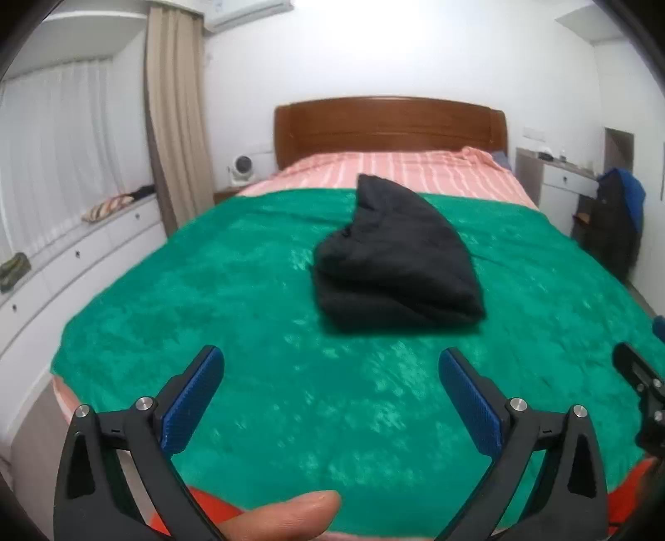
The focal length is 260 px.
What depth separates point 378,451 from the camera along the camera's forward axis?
25.1 centimetres

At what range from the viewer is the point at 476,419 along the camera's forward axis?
72 millimetres

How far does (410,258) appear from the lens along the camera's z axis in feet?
1.240

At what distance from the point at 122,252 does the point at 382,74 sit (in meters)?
2.585

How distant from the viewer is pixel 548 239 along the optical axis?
26.74 inches

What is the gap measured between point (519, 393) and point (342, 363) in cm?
28.1

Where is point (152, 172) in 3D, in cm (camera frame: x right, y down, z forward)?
(-176.0, -103.0, 193.5)

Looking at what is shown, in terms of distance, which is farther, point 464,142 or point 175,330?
point 464,142

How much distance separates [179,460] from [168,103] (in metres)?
2.649

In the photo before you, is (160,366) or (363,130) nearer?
(160,366)

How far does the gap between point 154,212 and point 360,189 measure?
221.0cm

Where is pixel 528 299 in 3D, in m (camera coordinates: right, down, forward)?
(0.432, 0.049, 0.430)

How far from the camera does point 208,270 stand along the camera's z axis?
0.650m

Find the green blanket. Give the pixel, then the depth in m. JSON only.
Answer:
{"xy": [249, 333], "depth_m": 0.442}

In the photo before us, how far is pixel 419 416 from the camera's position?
11.13 inches

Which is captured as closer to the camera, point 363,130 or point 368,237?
point 368,237

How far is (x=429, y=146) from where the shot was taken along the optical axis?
1703 mm

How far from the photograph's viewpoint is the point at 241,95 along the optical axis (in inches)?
76.39

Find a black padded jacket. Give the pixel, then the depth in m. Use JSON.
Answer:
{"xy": [399, 266], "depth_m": 0.374}
